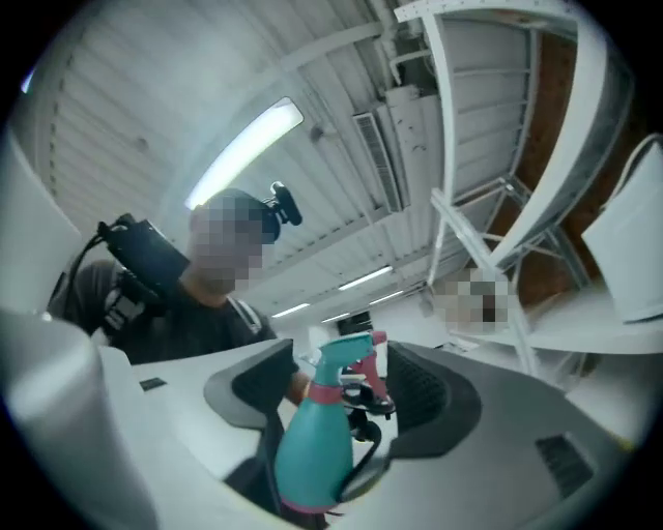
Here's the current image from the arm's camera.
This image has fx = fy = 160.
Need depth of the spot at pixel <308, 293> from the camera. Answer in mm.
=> 4635
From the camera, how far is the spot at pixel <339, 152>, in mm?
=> 1399
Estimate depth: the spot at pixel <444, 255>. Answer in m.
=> 1.536
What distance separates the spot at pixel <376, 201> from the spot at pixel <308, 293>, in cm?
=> 336.4
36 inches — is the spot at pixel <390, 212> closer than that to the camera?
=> no
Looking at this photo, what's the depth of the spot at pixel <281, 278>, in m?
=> 3.495
